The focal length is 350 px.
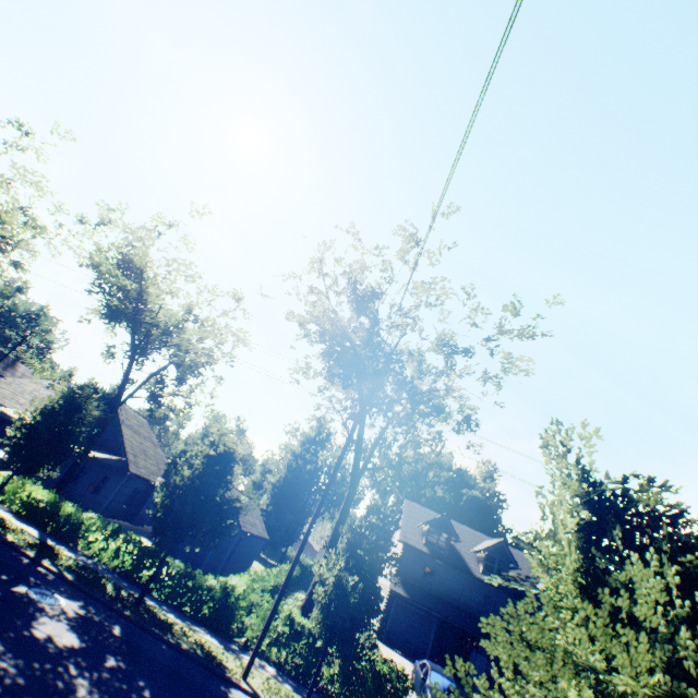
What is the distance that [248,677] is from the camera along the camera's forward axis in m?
11.9

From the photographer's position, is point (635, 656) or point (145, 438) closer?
point (635, 656)

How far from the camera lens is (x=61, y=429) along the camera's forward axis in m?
16.5

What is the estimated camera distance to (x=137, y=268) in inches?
732

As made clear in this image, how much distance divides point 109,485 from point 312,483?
1343 inches

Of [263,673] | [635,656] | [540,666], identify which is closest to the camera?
[635,656]

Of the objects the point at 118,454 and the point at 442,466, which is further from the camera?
the point at 442,466

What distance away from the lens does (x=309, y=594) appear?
61.7ft

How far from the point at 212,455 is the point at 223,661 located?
7.04 metres

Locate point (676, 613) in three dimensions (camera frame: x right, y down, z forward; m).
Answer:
(3.05, 2.46, 3.24)

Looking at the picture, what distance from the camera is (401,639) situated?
2638cm

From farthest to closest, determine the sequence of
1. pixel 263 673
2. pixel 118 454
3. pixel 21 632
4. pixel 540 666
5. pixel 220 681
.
pixel 118 454 > pixel 263 673 > pixel 220 681 > pixel 21 632 > pixel 540 666

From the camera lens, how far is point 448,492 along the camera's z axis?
6788 cm

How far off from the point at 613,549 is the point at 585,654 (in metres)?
1.42

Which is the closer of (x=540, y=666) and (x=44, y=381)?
(x=540, y=666)

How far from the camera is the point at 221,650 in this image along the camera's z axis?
1298 cm

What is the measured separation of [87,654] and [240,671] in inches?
210

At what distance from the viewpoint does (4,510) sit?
52.7 ft

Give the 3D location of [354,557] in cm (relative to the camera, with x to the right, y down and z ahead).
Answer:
(23, 796, 1330)

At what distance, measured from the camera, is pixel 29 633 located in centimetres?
860

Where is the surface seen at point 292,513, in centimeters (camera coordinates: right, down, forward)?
(-920, 2688, 5716)

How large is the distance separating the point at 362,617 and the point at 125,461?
905 inches

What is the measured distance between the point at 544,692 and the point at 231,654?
45.4 feet
